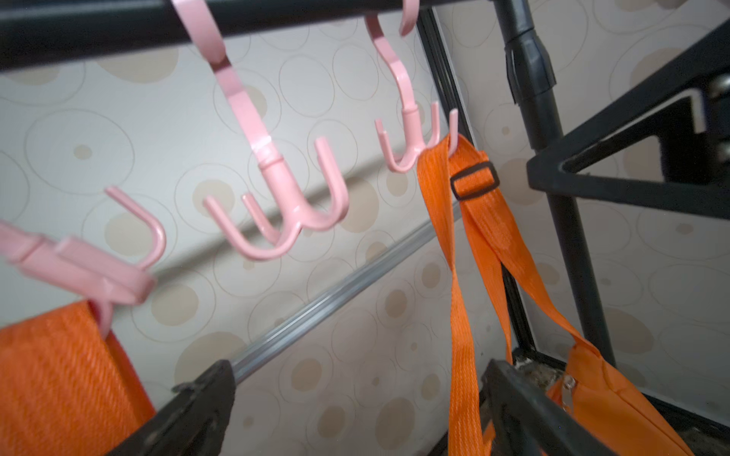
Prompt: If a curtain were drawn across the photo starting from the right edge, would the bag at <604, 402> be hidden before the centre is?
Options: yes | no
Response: yes

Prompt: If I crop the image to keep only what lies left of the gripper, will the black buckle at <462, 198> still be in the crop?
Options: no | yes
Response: no

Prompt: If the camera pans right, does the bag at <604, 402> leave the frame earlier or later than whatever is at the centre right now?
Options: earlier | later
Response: later

